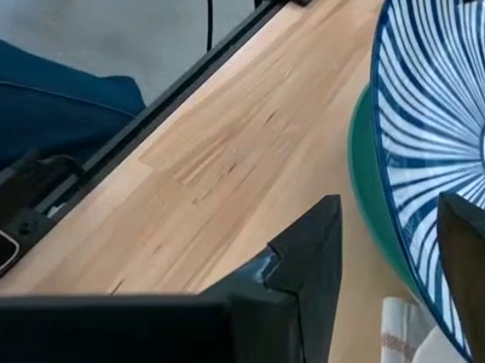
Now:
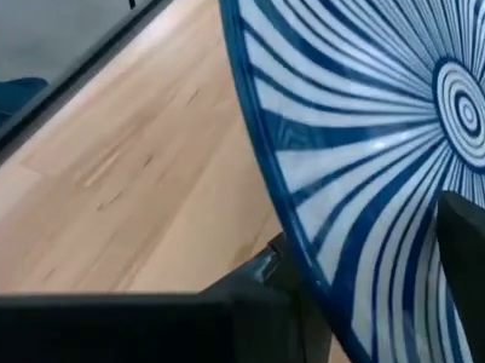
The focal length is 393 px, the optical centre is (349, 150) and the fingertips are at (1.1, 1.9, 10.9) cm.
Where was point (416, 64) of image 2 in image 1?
[470, 121]
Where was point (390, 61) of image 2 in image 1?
[449, 117]
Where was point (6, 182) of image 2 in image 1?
[127, 172]
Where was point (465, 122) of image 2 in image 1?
out of view
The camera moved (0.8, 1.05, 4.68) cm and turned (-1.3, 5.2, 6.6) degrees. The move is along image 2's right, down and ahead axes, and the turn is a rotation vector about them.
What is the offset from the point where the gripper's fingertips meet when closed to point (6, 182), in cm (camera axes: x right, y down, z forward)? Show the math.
Match in image 1: (127, 172)
Lens distortion: small
Without the rotation = (127, 172) rotated by (1.3, -5.2, -6.6) degrees = (82, 193)
Shift in x = 82 − 6 = 76 px
Pixels from centre = 82 − 349 = -267 px
Depth = (focal length × move right − pixels from centre × move ahead) / shift = (393 × 0.8 − (-267) × 4.68) / 76 = (314.4 − (-1249.56)) / 76 = 1563.96 / 76 = 20.6 cm
Right of the camera ≈ -18.3 cm
Down from the camera ≈ 1.7 cm
Offset = (right, down, depth) − fingertips = (-18.3, 1.7, 20.6) − (1.1, 1.9, 10.9) = (-19.4, -0.2, 9.7) cm
Would the fingertips close on that exact spot? no
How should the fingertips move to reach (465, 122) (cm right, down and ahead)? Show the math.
Match in image 1: out of view, so can't triangulate
Estimated depth ≈ 13.4 cm
Right of the camera = (x − centre x) × depth / focal length = (465 − 349) × 13.4 / 393 = 4.0 cm
Down from the camera = (y − centre y) × depth / focal length = (122 − 150) × 13.4 / 393 = -1.0 cm
Offset = (right, down, depth) − fingertips = (4.0, -1.0, 13.4) − (1.1, 1.9, 10.9) = (2.9, -2.9, 2.5) cm
Would the fingertips close on that exact spot? no
